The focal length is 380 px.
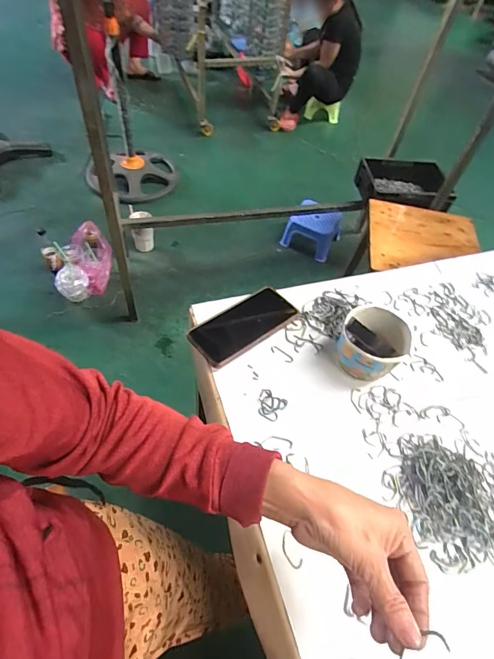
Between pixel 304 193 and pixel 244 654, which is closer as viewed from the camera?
pixel 244 654

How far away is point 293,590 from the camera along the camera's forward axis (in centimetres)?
39.9

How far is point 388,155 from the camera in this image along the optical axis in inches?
63.07

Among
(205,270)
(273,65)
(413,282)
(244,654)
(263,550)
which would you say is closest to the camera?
(263,550)

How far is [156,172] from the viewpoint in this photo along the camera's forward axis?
2.04 metres

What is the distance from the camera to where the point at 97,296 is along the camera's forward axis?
158.6cm

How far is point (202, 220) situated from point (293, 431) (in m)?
1.11

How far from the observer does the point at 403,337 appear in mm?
513

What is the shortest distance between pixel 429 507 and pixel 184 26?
278.8cm

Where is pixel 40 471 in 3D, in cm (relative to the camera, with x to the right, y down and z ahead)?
(-18.3, 12.5, 33.3)

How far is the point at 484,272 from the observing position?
70.5cm

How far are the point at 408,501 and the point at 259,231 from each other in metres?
1.59

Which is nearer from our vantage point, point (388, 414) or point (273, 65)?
point (388, 414)

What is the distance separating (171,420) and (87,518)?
205 millimetres

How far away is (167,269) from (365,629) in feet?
5.30

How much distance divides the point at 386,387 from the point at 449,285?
26.3 centimetres

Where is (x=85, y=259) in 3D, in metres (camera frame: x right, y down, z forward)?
(-0.668, -0.290, 1.549)

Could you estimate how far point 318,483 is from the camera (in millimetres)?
303

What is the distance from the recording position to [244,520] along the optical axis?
327mm

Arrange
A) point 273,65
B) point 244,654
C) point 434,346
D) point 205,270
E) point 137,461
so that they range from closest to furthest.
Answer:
point 137,461
point 434,346
point 244,654
point 205,270
point 273,65

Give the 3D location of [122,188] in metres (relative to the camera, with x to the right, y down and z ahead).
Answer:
(-0.655, -0.745, 1.982)

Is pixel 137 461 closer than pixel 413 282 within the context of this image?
Yes

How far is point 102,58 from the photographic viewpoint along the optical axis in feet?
6.82
